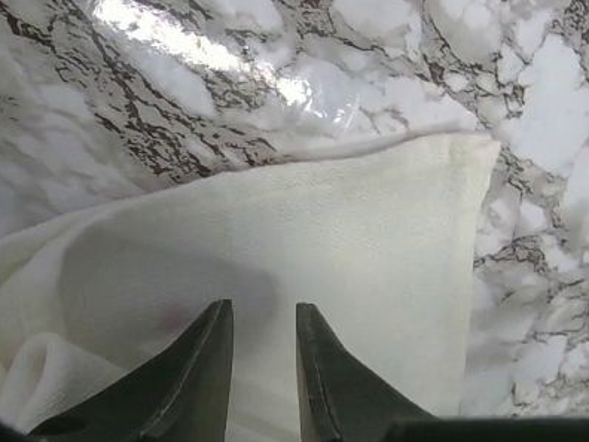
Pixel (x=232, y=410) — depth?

17.6 cm.

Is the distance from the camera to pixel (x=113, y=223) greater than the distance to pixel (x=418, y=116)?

No.

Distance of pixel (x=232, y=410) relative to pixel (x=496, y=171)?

12.2 cm.

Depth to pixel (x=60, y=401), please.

12.2 cm.

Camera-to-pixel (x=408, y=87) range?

17.1 cm.

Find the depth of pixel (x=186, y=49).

13.1 cm.

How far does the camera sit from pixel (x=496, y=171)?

20.9 cm.

